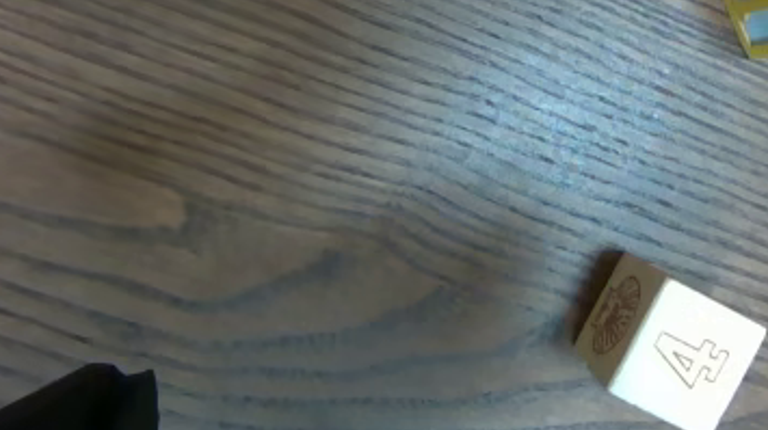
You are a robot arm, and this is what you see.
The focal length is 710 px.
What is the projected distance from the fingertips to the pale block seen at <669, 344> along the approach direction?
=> Around 57 millimeters to go.
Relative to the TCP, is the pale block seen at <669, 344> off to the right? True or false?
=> True
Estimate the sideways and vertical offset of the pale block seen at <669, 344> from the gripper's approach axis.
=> You'd move 45 millimeters to the right and 38 millimeters down.
